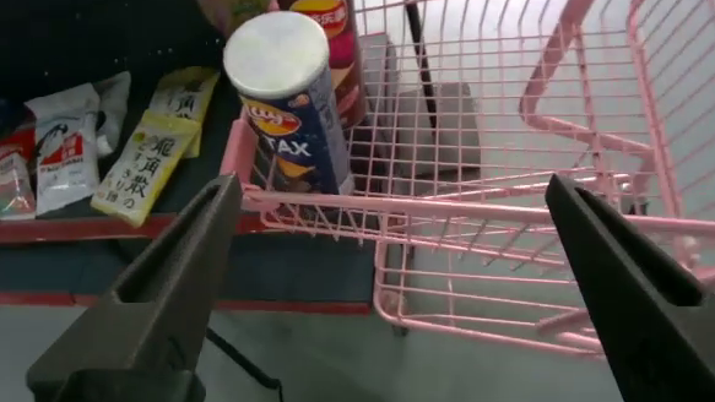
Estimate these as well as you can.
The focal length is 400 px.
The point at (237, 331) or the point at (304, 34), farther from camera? point at (237, 331)
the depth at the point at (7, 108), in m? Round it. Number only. 0.81
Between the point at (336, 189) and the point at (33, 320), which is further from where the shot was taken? point at (33, 320)
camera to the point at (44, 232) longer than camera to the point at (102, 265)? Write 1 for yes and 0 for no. 0
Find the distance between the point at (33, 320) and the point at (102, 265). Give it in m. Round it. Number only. 0.33
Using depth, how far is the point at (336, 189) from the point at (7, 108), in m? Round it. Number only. 0.83
